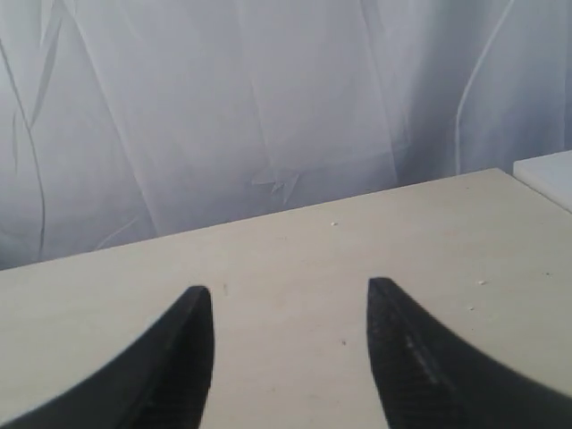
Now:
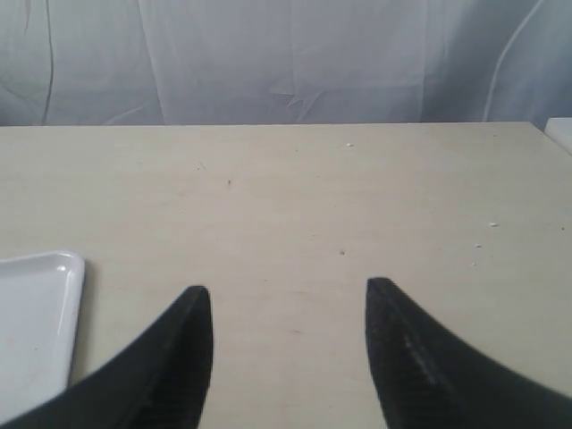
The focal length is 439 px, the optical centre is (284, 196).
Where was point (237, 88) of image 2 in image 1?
[220, 187]
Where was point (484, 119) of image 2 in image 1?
[457, 170]
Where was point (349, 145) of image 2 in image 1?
[333, 223]
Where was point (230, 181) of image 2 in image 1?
[225, 284]
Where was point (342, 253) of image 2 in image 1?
[343, 340]
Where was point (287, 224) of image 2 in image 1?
[286, 319]
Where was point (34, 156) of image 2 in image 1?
[34, 295]
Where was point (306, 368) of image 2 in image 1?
out of view
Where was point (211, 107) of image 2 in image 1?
[198, 209]
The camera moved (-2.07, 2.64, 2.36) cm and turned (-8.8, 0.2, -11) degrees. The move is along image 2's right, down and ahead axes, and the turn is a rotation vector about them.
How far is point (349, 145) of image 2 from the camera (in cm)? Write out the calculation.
In image 1: (333, 223)
Lens distortion: small
Without the rotation = (333, 223) rotated by (8.8, -0.2, 11) degrees = (332, 165)
Disparity in y = 165 - 145 = 20 px
Pixels from centre = 165 - 196 = -31 px
Depth = (focal length * move down - pixels from centre * move ahead) / disparity = (439 * 2.64 - (-31) * 2.36) / 20 = (1158.96 - (-73.16)) / 20 = 1232.12 / 20 = 61.6 cm
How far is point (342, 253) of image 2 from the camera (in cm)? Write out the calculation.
In image 1: (343, 340)
Lens distortion: small
Without the rotation = (343, 340) rotated by (8.8, -0.2, 11) degrees = (318, 277)
Disparity in x = 318 - 342 = -24 px
Pixels from centre = 318 - 284 = 34 px
Depth = (focal length * move right - pixels from centre * move ahead) / disparity = (439 * (-2.07) - 34 * 2.36) / (-24) = (-908.73 - 80.24) / (-24) = -988.97 / (-24) = 41.2 cm
